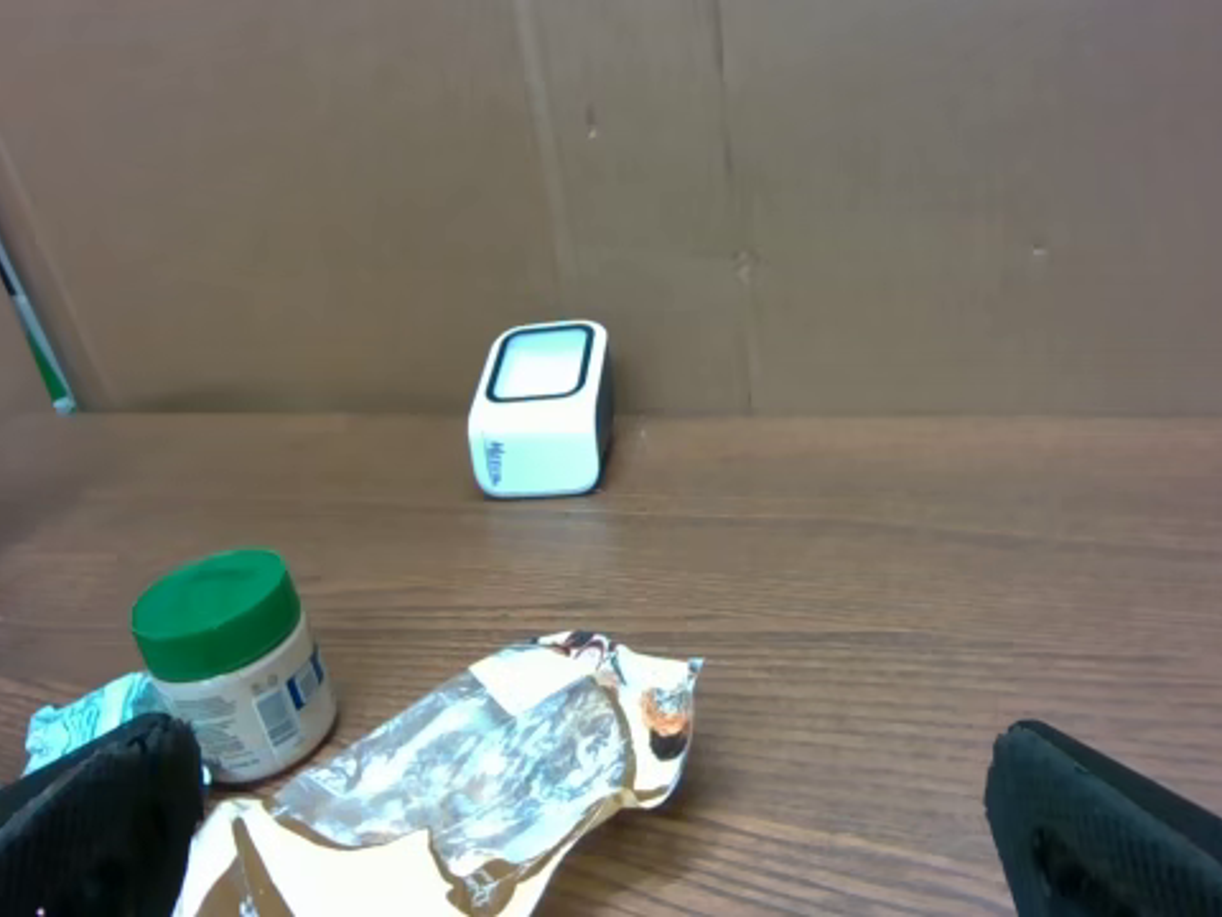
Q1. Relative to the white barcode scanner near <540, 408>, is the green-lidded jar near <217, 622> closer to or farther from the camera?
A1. closer

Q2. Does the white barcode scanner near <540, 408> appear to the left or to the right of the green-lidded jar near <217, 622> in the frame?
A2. right

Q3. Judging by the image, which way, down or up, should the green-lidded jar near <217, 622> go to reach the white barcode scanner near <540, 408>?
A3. up

